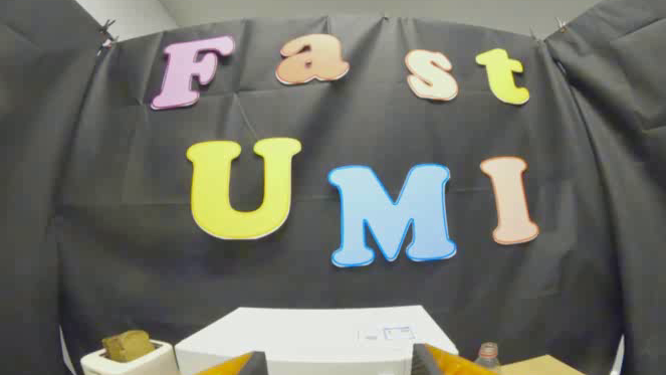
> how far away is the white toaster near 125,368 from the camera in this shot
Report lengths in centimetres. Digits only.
45.1
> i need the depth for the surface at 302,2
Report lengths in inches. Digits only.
93.4
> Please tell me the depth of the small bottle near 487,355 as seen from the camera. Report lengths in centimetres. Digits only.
41.6
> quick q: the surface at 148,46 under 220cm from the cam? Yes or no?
yes
